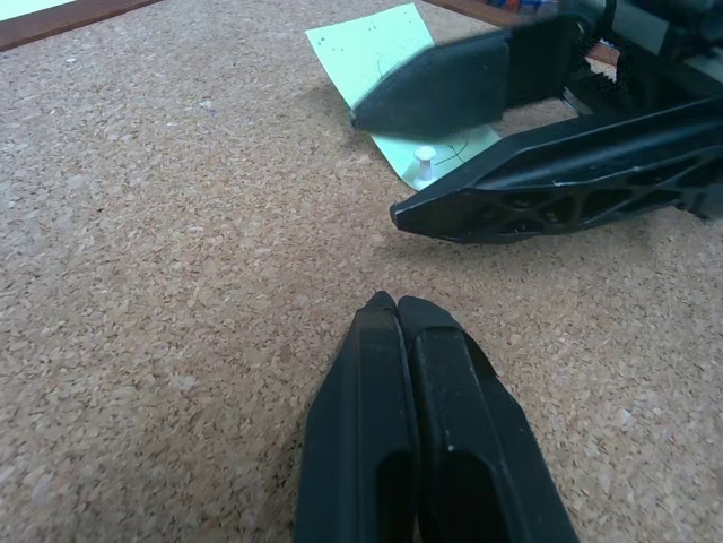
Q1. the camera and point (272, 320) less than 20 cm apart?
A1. Yes

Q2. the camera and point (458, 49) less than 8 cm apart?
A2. No

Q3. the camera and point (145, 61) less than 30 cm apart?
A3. Yes

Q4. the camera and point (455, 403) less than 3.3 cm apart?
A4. No

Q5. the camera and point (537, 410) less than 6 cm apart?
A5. No

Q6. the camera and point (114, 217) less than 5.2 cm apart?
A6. No

